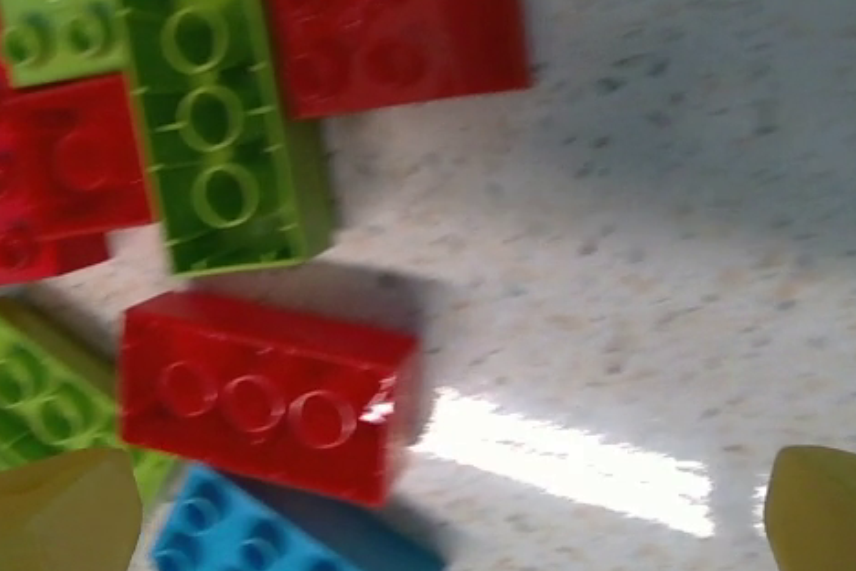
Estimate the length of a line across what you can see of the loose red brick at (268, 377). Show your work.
True span: about 3.7 cm
Edges: (246, 474), (285, 308)
Apparent span = sqrt((285 - 246)^2 + (474 - 308)^2) = 171 px
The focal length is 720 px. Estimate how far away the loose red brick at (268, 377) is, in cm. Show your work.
Distance from the camera = focal length * true span / apparent span = 720 * 3.7 / 171 = 15.6 cm
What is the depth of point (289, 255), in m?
0.147
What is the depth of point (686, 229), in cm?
14.8
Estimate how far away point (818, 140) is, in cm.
14.0
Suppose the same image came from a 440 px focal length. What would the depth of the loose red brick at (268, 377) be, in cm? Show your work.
Distance from the camera = focal length * true span / apparent span = 440 * 3.7 / 171 = 9.5 cm
